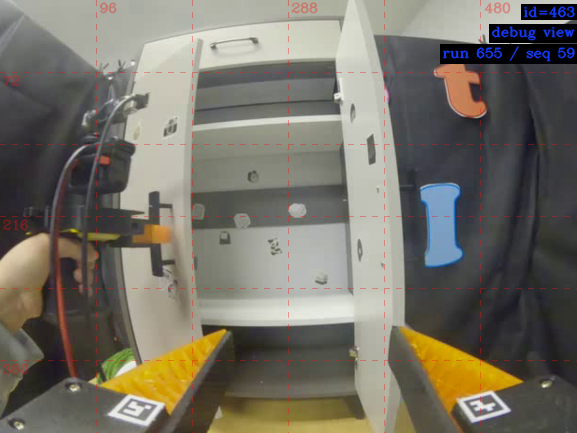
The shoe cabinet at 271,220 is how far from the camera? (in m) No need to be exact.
About 0.77m.
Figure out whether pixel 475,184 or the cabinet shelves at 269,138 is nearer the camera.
The cabinet shelves at 269,138.
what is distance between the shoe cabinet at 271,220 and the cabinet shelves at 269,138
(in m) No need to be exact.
About 0.25m.
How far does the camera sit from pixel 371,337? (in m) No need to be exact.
About 0.38m.
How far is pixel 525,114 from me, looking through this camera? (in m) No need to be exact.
About 0.69m.
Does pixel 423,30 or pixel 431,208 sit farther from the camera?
Pixel 423,30.
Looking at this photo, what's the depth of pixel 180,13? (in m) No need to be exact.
About 1.30m.
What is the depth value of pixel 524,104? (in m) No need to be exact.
About 0.69m.
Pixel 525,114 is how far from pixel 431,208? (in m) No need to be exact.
About 0.51m.
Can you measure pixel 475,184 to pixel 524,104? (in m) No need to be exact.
About 0.39m.
